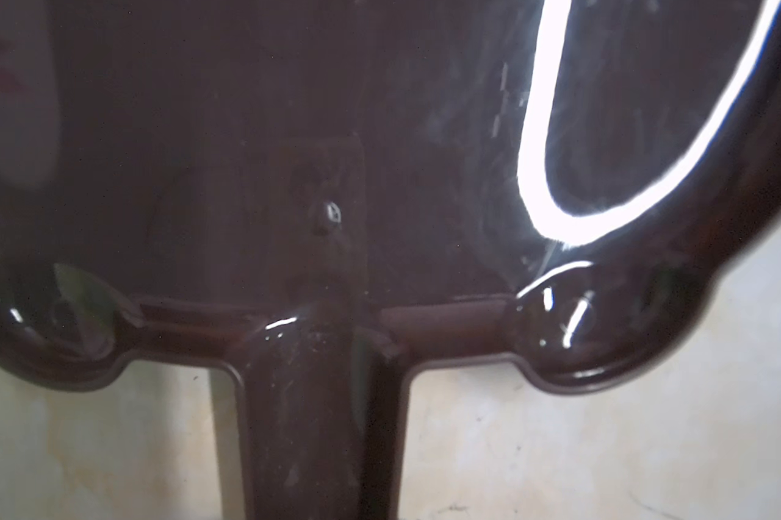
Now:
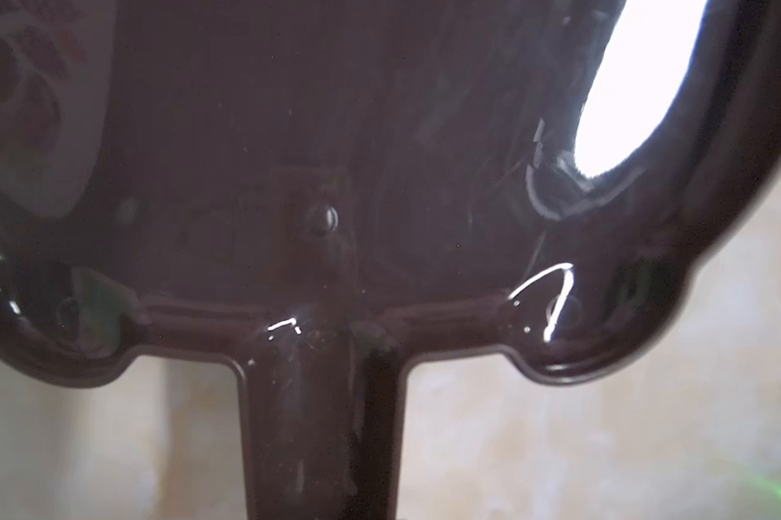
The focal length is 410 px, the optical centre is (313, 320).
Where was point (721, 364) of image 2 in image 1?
out of view
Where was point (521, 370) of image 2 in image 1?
moved
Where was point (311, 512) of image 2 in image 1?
moved
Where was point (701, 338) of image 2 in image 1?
out of view
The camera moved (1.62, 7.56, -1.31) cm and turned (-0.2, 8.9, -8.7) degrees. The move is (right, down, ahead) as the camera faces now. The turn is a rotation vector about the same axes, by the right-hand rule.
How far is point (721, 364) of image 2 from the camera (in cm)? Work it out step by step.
Match in image 1: out of view, so can't triangulate
Depth by eye ≈ 13.0 cm
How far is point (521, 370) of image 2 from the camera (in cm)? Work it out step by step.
Match in image 1: it moved, so can't triangulate
Depth by eye ≈ 7.8 cm
